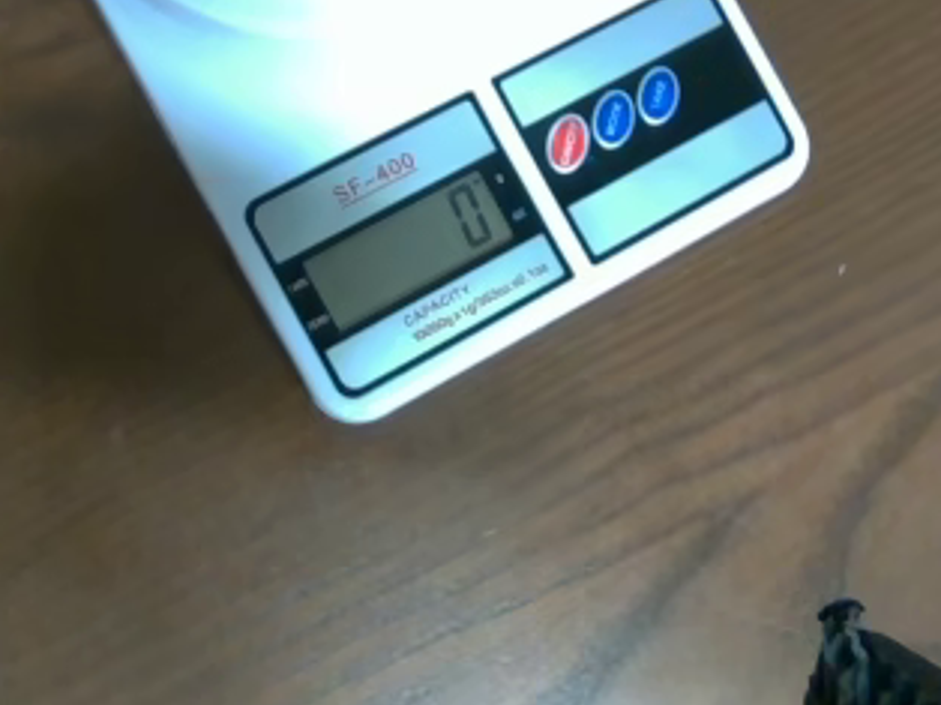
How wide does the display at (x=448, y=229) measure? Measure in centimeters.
1.9
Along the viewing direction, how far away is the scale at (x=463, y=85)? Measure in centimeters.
25.3
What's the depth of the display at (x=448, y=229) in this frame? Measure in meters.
0.249
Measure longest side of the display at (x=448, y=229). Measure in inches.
2.0
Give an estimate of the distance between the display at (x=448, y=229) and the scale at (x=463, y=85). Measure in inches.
1.5
